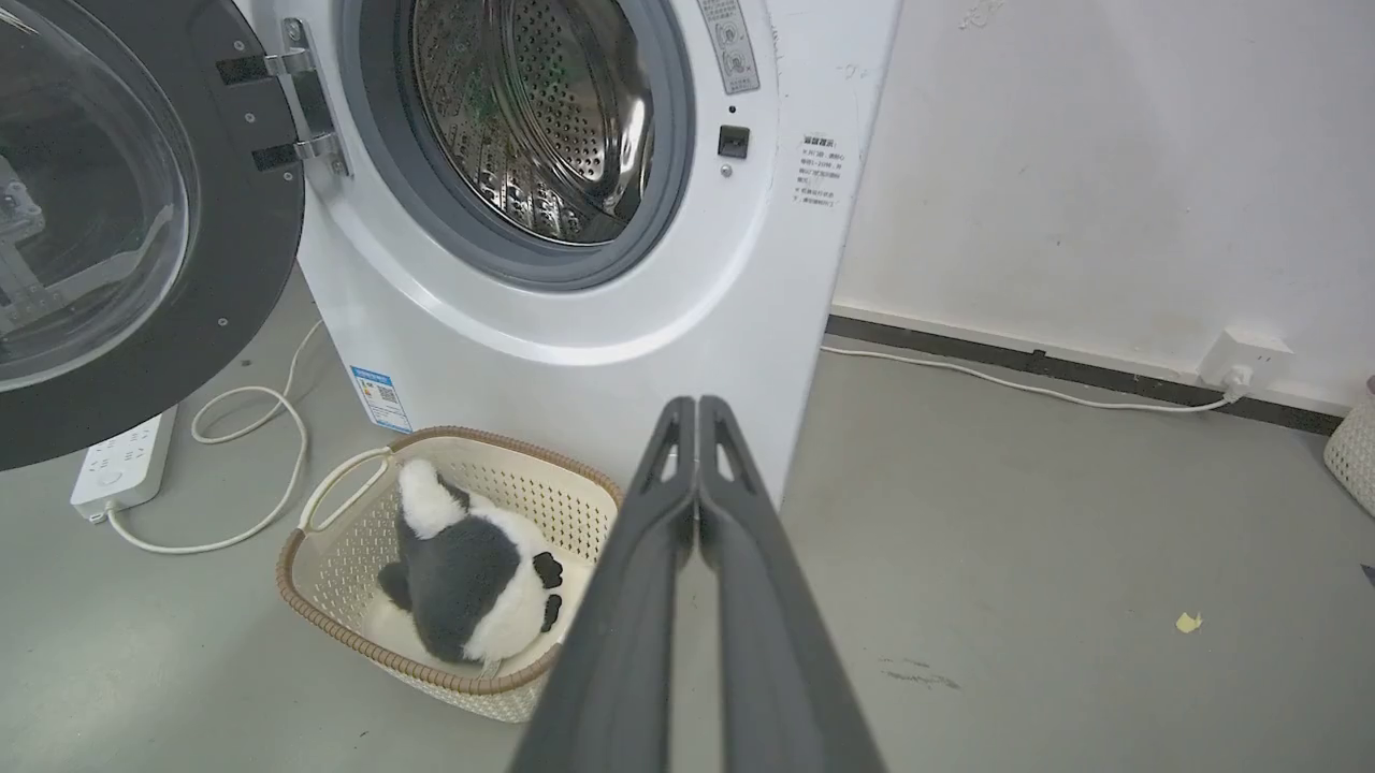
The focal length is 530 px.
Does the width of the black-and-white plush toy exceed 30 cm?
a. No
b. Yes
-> a.
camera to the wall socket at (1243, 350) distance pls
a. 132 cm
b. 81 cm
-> b.
